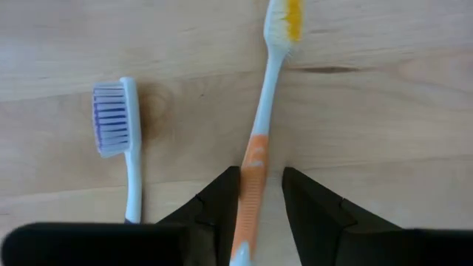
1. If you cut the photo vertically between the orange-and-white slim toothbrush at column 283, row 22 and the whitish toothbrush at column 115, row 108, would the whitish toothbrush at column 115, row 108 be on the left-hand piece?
yes
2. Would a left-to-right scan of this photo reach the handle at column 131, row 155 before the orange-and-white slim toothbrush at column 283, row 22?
yes
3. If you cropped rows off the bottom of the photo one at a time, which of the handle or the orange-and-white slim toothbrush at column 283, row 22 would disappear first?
the handle
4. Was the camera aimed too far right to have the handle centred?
yes
